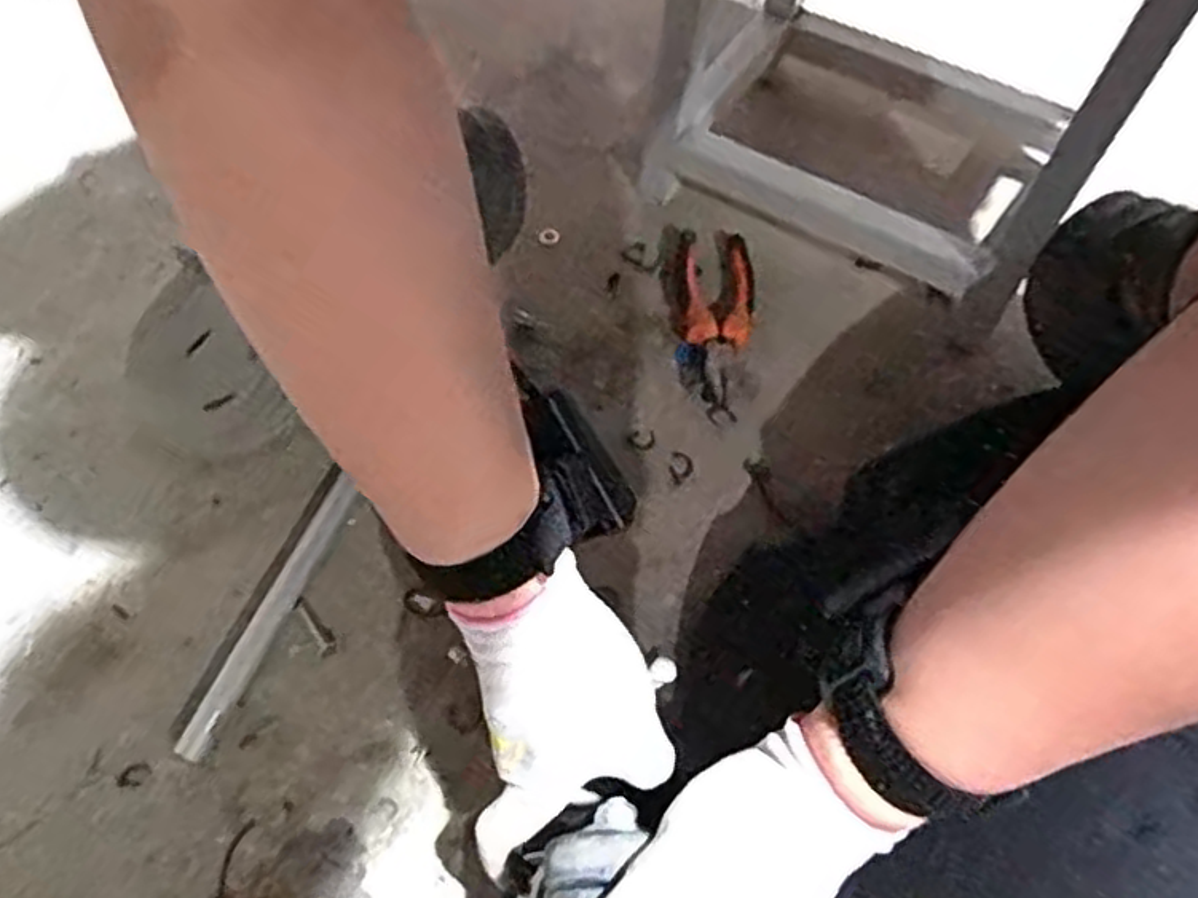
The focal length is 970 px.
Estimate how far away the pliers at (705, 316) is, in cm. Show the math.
Opposite edges: (718, 232), (718, 415)
Actual size across the line of sight ≈ 13.0 cm
Apparent size = 415 − 232 = 183 px
Distance = focal length × actual size ÷ apparent size = 970 × 13.0 ÷ 183 = 68.9 cm
